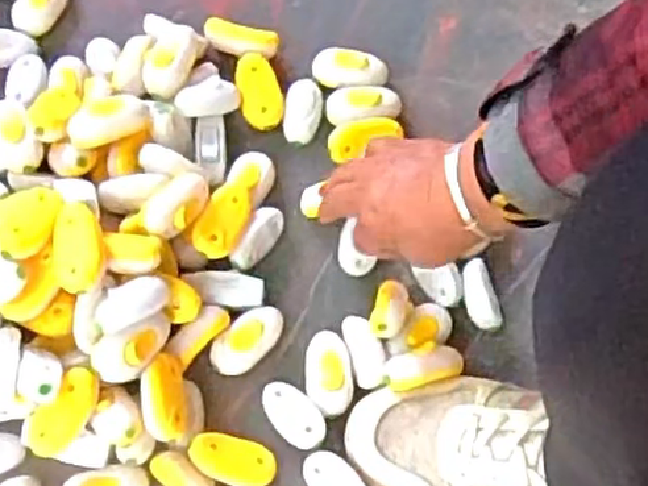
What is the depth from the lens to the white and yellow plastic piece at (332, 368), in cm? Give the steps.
Edge pixels: (329, 330), (328, 416)
Actual size across the view ~ 6.1 cm
Apparent size = sqrt((329 - 328)**2 + (416 - 330)**2) = 86 px
Focal length ~ 880 px
Depth = focal length * actual size / apparent size = 880 * 6.1 / 86 = 62.4 cm
